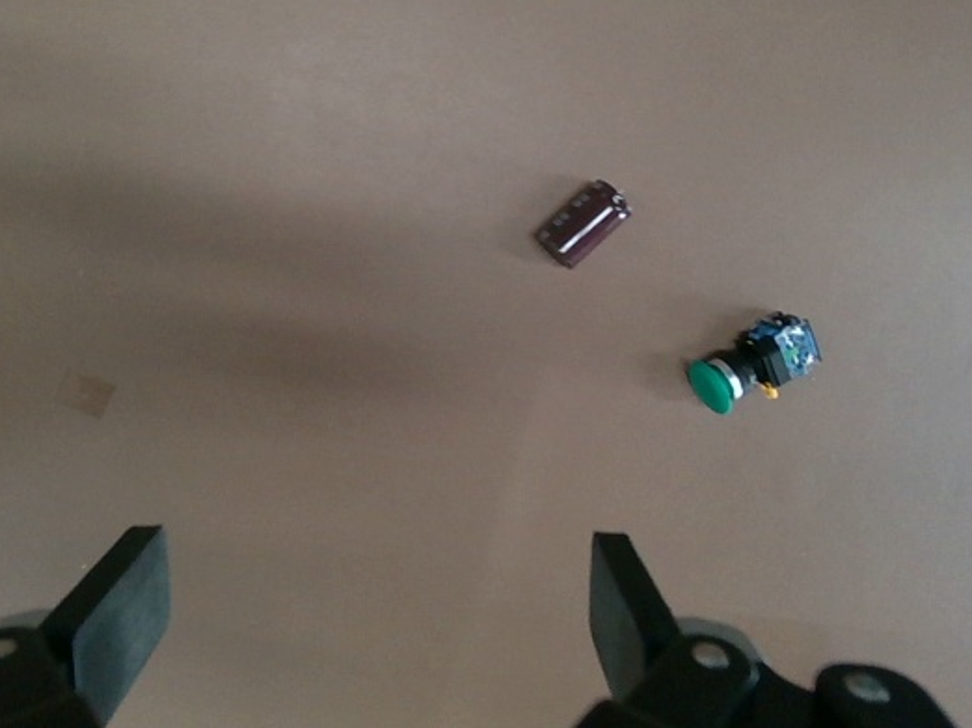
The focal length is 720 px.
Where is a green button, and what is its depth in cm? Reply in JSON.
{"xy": [708, 382], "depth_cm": 47.0}
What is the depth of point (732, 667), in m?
0.101
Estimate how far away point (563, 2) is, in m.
0.428
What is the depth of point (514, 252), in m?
0.453
